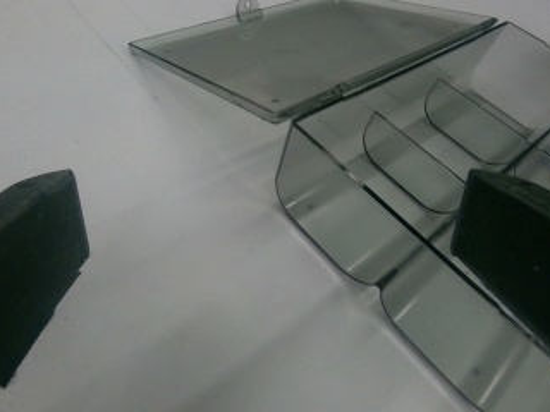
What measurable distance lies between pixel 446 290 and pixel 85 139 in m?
0.16

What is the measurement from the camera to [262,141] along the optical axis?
0.19m

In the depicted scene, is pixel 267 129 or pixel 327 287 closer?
pixel 327 287

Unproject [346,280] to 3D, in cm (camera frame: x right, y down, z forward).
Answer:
(2.9, 3.1, 15.5)

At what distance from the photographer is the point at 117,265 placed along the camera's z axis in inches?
5.32

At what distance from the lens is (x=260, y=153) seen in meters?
0.18

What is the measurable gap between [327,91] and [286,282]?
0.256 ft

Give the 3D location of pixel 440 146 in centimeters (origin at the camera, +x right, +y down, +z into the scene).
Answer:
(9.4, -3.4, 21.9)

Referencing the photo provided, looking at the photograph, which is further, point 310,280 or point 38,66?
point 38,66

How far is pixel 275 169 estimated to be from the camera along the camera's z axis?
0.18m

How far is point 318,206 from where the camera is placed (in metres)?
0.15

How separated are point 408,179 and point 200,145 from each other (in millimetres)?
107

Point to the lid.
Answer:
(317, 52)

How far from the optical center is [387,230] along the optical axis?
0.12 meters

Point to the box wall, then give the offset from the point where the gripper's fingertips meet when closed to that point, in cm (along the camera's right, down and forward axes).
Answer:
(334, 213), offset (2.4, 0.7, 3.4)

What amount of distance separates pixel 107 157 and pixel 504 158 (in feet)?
0.71

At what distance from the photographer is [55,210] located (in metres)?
0.07

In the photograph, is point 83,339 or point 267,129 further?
point 267,129

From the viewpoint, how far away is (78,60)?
0.19m
